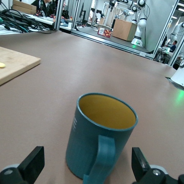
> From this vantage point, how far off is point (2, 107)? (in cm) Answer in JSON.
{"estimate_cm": 28.3}
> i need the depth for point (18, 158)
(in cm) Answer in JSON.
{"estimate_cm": 20.1}
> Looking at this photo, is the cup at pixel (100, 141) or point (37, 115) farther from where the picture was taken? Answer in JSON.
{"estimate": "point (37, 115)"}
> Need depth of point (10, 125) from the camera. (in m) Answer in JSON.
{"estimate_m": 0.249}
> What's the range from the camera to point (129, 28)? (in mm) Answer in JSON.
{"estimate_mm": 2608}
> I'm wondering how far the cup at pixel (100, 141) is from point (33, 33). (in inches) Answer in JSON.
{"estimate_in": 40.6}
